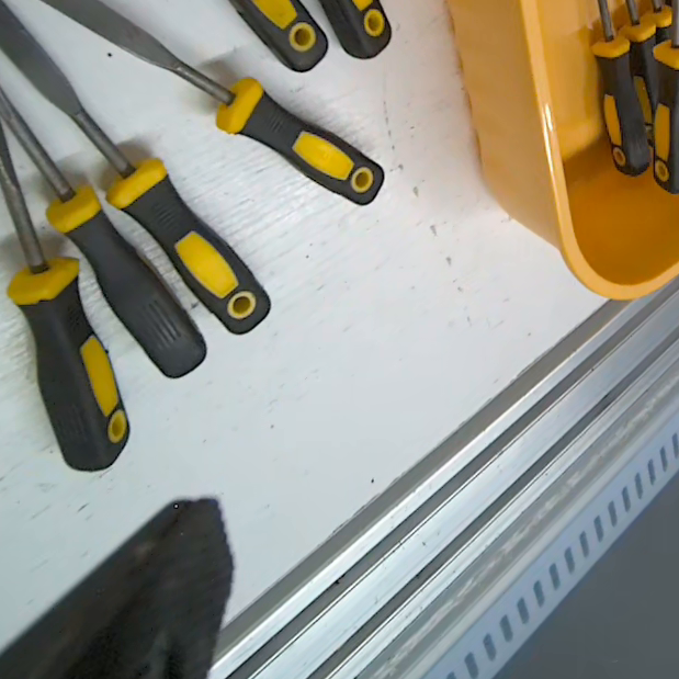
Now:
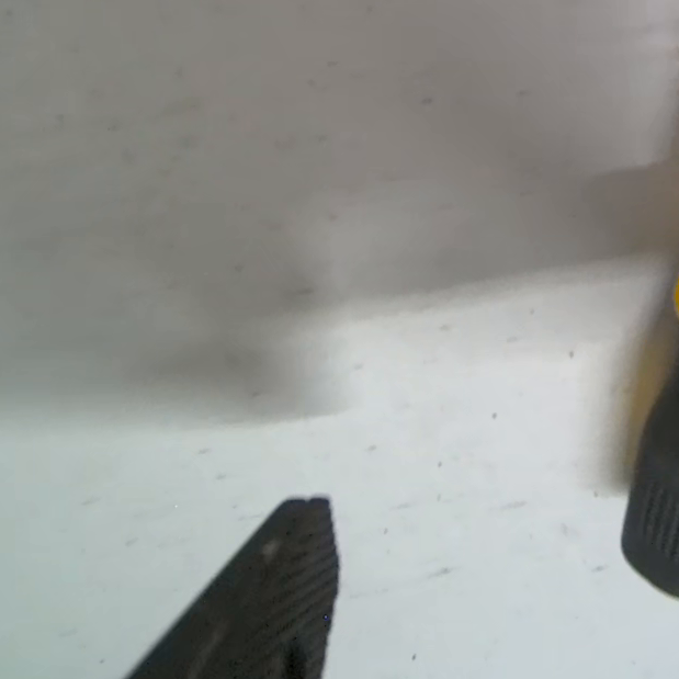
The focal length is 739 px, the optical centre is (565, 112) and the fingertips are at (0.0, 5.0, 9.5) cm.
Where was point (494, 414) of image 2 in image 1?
out of view
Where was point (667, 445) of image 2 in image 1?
[52, 376]
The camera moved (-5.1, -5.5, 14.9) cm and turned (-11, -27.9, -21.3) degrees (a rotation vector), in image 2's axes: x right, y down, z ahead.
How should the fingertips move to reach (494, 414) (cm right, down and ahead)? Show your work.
Same point in image 1: out of view, so can't triangulate
Depth by eye ≈ 11.2 cm
Right of the camera ≈ -1.1 cm
Down from the camera ≈ 4.3 cm
Offset = (right, down, depth) - fingertips = (-1.1, 4.3, 11.2) - (0.0, 5.0, 9.5) = (-1.1, -0.7, 1.7) cm
Between the fingers? no
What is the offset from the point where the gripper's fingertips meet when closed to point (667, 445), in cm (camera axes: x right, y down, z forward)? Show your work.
Same point in image 1: (52, 376)
Lens distortion: small
With the camera's turn undone = (52, 376) rotated by (11, 27.9, 21.3) degrees = (455, 90)
Shift in y = 90 - 445 = -355 px
Pixels from centre = 90 - 112 = -22 px
Depth = (focal length * move down - pixels from centre * move ahead) / shift = (739 * (-5.5) - (-22) * 14.9) / (-355) = (-4064.5 - (-327.8)) / (-355) = -3736.7 / (-355) = 10.5 cm
Right of the camera ≈ 1.5 cm
Down from the camera ≈ 4.4 cm
Offset = (right, down, depth) - fingertips = (1.5, 4.4, 10.5) - (0.0, 5.0, 9.5) = (1.5, -0.6, 1.0) cm
Between the fingers? maybe
